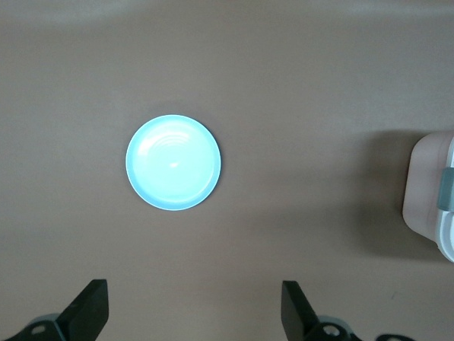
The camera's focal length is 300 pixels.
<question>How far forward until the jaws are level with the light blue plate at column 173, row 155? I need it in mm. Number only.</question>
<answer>427</answer>
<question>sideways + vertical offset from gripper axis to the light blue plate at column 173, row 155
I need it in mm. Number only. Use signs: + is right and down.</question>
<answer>[-70, -85]</answer>
